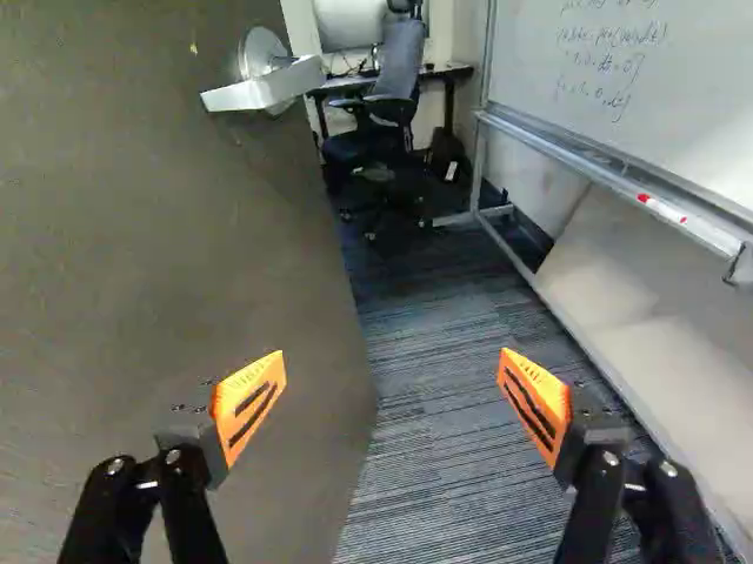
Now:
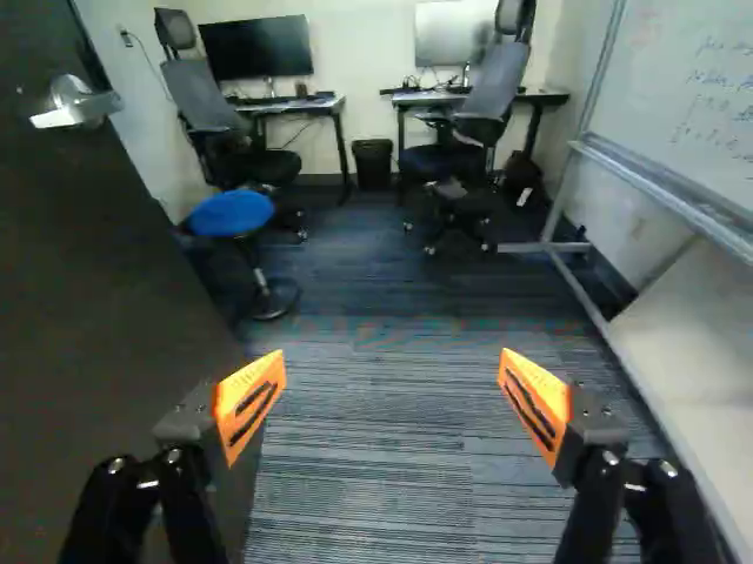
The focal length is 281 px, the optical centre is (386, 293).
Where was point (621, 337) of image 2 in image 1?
[547, 285]
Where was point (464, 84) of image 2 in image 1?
[374, 66]
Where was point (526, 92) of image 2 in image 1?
[434, 68]
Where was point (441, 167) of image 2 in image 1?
[363, 152]
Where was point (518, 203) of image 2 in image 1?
[446, 178]
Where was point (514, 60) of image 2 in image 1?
[412, 38]
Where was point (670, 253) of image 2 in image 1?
[574, 202]
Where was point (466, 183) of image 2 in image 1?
[392, 165]
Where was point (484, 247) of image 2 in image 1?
[420, 224]
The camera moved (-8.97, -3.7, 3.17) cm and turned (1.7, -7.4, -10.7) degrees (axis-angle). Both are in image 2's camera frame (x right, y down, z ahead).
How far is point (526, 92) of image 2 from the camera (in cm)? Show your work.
Same point in image 1: (434, 68)
Lens distortion: small
Corrected for the turn = (434, 68) rotated by (-1.7, 7.4, 10.7) degrees = (512, 89)
Shift in x = 512 - 526 = -14 px
Pixels from centre = 512 - 386 = 126 px
Depth = (focal length · move right - pixels from centre · move ahead) / shift = (281 · (-8.97) - 126 · 3.17) / (-14) = (-2520.57 - 399.42) / (-14) = -2919.99 / (-14) = 208.6 cm
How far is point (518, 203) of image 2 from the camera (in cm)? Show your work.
Same point in image 1: (446, 178)
Lens distortion: small
Corrected for the turn = (446, 178) rotated by (-1.7, 7.4, 10.7) degrees = (505, 200)
Shift in x = 505 - 518 = -13 px
Pixels from centre = 505 - 386 = 119 px
Depth = (focal length · move right - pixels from centre · move ahead) / shift = (281 · (-8.97) - 119 · 3.17) / (-13) = (-2520.57 - 377.23) / (-13) = -2897.8 / (-13) = 222.9 cm
